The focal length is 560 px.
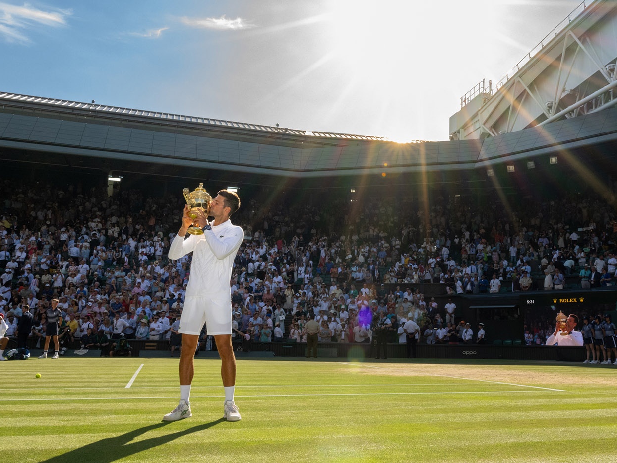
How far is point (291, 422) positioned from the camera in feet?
16.0

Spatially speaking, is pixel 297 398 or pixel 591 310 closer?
pixel 297 398

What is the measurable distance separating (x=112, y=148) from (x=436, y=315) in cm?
1953

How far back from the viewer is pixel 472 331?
26067mm

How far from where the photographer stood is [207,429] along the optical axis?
4521 millimetres

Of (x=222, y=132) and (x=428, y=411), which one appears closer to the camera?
(x=428, y=411)

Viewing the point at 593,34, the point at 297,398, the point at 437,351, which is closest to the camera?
the point at 297,398

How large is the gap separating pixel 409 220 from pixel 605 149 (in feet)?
36.8

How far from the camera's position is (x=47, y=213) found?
30.4 metres

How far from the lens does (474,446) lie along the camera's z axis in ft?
13.1

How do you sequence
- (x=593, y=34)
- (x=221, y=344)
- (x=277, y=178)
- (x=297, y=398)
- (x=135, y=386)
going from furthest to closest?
(x=277, y=178), (x=593, y=34), (x=135, y=386), (x=297, y=398), (x=221, y=344)

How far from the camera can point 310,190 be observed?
1484 inches

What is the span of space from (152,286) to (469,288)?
1494cm

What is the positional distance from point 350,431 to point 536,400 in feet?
11.1

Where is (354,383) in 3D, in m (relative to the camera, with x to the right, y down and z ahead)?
(0.75, 2.49, 9.15)

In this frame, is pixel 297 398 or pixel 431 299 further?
pixel 431 299

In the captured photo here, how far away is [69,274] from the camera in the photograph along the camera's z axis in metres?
24.4

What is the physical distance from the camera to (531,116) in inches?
1373

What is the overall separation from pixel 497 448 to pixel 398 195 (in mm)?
33591

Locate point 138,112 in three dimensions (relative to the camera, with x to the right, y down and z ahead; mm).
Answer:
(-11819, -8281, 38506)

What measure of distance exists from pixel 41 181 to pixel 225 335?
32.5 meters

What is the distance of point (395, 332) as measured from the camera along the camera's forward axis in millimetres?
24364

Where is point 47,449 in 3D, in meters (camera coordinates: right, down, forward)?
(-1.72, 1.44, 3.64)
